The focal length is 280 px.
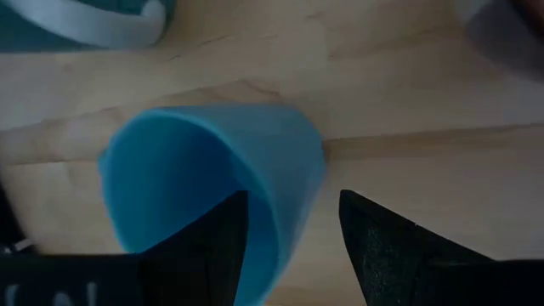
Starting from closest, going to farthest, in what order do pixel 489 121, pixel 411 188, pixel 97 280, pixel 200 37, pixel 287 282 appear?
pixel 97 280
pixel 489 121
pixel 411 188
pixel 200 37
pixel 287 282

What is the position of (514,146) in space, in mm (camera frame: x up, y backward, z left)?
(5, -136, -120)

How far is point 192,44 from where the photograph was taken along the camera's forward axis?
0.20m

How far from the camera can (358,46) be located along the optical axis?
0.507ft

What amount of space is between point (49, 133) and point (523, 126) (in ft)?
1.40

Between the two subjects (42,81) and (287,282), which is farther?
(42,81)

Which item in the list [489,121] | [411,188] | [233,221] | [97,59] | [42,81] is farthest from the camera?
[42,81]

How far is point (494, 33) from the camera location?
0.13m

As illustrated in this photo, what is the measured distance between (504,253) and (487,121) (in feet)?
0.24

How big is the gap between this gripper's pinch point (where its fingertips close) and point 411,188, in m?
0.09

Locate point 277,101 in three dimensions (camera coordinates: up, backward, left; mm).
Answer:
(36, -185, -3)

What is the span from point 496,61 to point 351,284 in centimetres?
16.1

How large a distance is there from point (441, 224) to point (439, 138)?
2.04 inches

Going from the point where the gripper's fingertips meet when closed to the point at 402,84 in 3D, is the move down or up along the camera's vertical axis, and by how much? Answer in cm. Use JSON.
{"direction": "up", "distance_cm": 5.8}

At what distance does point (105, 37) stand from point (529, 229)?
0.740 ft

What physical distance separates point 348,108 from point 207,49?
10.8cm

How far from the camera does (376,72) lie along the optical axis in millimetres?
154

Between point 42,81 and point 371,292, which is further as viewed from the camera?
point 42,81

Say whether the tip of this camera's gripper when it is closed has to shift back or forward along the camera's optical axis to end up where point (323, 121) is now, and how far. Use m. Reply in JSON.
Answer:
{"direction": "forward", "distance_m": 0.065}

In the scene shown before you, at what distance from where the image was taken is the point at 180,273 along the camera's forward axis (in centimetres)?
4.5

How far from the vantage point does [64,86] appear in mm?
282

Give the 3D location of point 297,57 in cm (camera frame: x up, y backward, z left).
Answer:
(6.1, -17.1, -1.5)

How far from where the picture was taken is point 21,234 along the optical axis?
1.300 ft

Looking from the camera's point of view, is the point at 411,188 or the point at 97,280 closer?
the point at 97,280

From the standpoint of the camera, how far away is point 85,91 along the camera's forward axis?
27.0 cm

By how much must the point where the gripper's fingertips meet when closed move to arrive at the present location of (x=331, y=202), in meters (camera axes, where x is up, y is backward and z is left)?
(-0.013, -0.078, -0.029)

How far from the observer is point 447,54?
138 millimetres
